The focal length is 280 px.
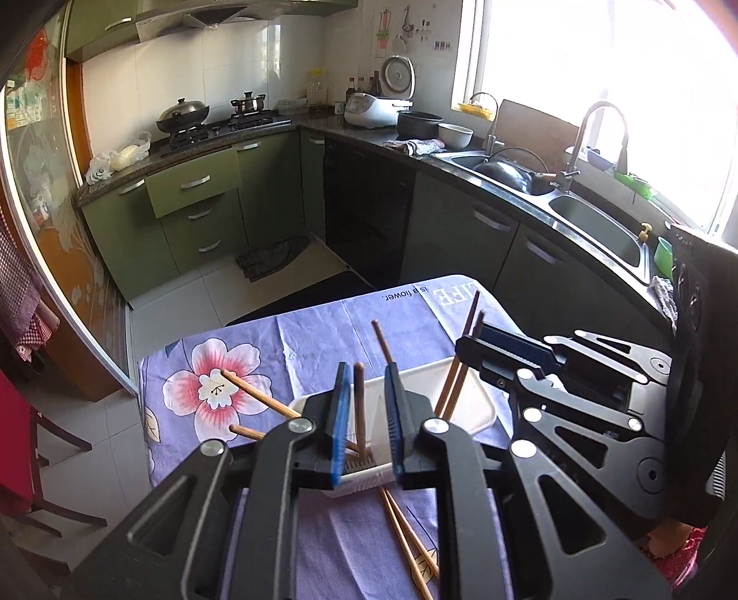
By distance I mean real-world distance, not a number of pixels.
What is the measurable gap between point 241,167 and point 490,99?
4.333 feet

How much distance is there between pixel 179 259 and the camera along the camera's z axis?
1.354 metres

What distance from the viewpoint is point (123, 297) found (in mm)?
1223

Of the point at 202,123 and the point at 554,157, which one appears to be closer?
the point at 554,157

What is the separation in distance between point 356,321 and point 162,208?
1.210 m

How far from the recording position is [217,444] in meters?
0.062

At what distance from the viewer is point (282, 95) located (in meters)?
1.559

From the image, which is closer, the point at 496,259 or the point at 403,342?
the point at 403,342

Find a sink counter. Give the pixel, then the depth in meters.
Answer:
(595, 221), 0.749 meters

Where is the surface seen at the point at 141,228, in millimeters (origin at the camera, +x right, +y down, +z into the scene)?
(-1146, -380, 1074)

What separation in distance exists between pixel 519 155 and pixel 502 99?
0.331 metres

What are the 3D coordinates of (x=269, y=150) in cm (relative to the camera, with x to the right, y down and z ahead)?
(-51.9, -81.3, 130.0)

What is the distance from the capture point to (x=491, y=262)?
78.9 cm

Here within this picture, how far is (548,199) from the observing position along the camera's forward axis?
71.0 centimetres

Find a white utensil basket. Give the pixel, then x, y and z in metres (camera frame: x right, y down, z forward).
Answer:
[466, 406], at (0.074, 0.076, 0.190)

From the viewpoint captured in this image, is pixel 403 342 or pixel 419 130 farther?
pixel 419 130

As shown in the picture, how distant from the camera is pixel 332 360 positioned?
15.30 inches

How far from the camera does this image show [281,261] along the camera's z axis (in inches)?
65.47

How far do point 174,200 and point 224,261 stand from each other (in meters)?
0.596
